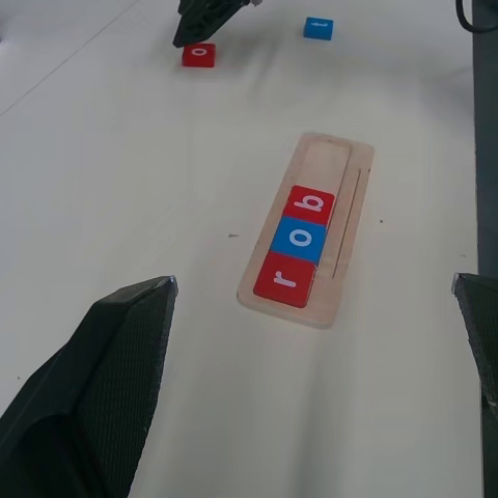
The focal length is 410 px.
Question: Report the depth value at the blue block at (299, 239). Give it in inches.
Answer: The camera is 11.2 inches from the blue block at (299, 239).

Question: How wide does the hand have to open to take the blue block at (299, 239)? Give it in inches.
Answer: That'd be about 1.3 inches.

